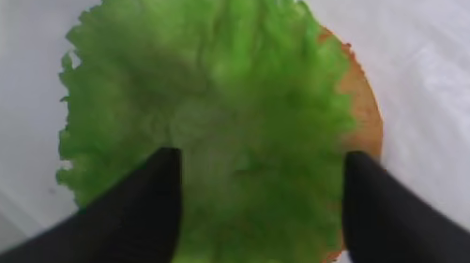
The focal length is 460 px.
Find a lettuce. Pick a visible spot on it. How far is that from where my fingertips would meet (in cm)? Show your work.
Where the fingertips would meet: pixel (267, 174), depth ~ 12.2 cm
Lettuce: pixel (204, 150), depth ~ 15.5 cm
Ahead = object depth - fingertip depth = 15.5 - 12.2 = 3.3 cm
Right of the fingertips ~ -2.1 cm
Down from the fingertips ~ -0.1 cm
Total distance = sqrt(ahead**2 + right**2 + down**2) = sqrt(3.3**2 + (-2.1)**2 + (-0.1)**2) = 3.9 cm
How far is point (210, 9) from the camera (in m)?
0.154
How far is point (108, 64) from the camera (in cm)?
16.0
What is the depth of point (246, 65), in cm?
15.1
